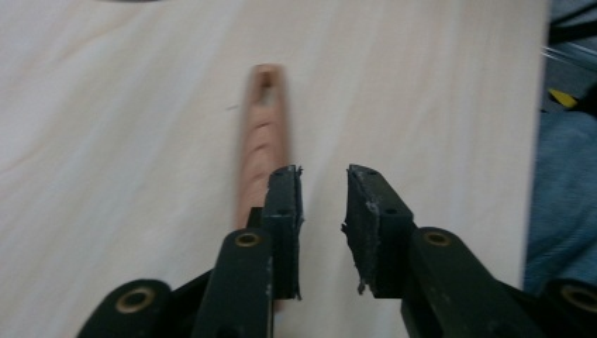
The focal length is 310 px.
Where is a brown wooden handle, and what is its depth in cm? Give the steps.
Location: (262, 141)
Edges: (241, 144), (289, 148)
Size in pixels = √((289 − 241)² + (148 − 144)²) = 48 px
True size ≈ 2.4 cm
Depth = focal length × true size ÷ size in pixels = 310 × 2.4 ÷ 48 = 15.5 cm
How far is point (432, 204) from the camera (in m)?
0.16
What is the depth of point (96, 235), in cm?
13.9
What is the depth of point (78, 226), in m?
0.14
